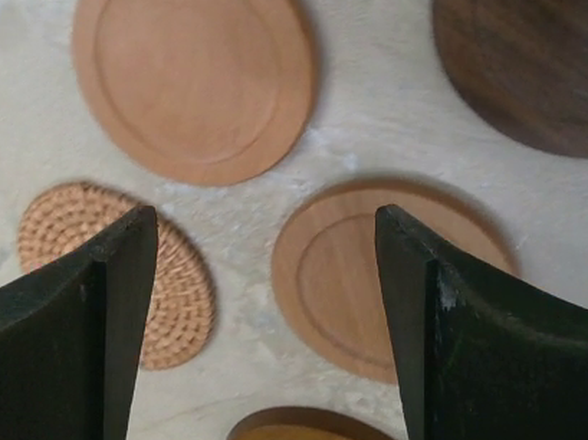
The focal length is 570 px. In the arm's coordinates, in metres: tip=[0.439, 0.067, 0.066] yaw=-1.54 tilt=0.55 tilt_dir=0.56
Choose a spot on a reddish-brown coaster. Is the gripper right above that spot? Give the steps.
Reddish-brown coaster: pixel (194, 48)
Going straight down, the gripper lands at: (312, 139)
Gap right in the picture ~ -0.040 m
Gap up in the picture ~ 0.031 m
Picture right, in the arm's axes = (cos(yaw), sin(yaw)) = (cos(-1.54), sin(-1.54)) = (0.031, -1.000)
Picture up, in the arm's axes = (-sin(yaw), cos(yaw)) = (1.000, 0.031)
Move = gap right * picture right + gap up * picture up = -0.040 * (0.031, -1.000) + 0.031 * (1.000, 0.031) = (0.030, 0.041) m
Target = tip + move = (0.439, 0.067) + (0.030, 0.041) = (0.469, 0.108) m
Distance to move = sqrt(0.030**2 + 0.041**2) = 0.051 m
Lined up (within 0.02 m)? 0.051 >= 0.02, so no
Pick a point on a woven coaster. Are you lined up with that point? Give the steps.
Woven coaster: pixel (66, 213)
Going straight down, the gripper lands at: (312, 139)
Gap right in the picture ~ -0.106 m
Gap up in the picture ~ -0.046 m
Picture right, in the arm's axes = (cos(yaw), sin(yaw)) = (cos(-1.54), sin(-1.54)) = (0.031, -1.000)
Picture up, in the arm's axes = (-sin(yaw), cos(yaw)) = (1.000, 0.031)
Move = gap right * picture right + gap up * picture up = -0.106 * (0.031, -1.000) + (-0.046) * (1.000, 0.031) = (-0.049, 0.105) m
Target = tip + move = (0.439, 0.067) + (-0.049, 0.105) = (0.390, 0.172) m
Distance to move = sqrt((-0.049)**2 + 0.105**2) = 0.116 m
Lined up (within 0.02 m)? 0.116 >= 0.02, so no
